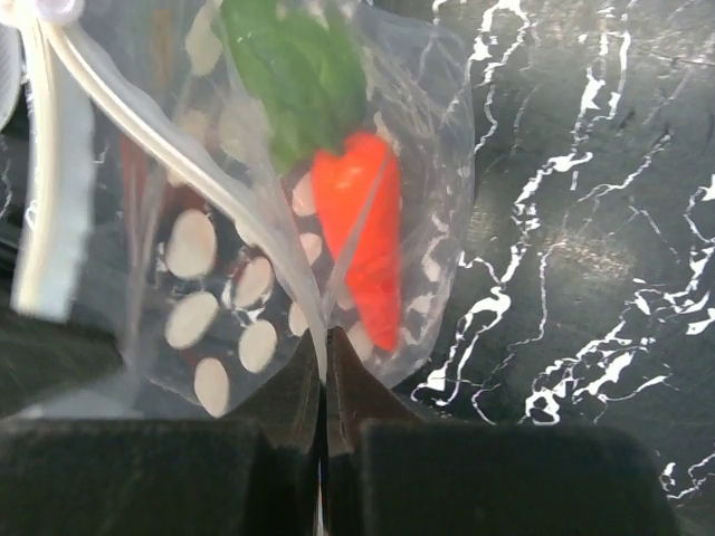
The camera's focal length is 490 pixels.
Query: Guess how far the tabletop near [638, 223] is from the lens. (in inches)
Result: Around 11.5 inches.
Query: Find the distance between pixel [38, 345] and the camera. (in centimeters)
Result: Around 12.5 centimeters.
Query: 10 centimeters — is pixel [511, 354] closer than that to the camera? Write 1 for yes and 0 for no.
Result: 0
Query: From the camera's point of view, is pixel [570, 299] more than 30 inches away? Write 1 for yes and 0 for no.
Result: 0
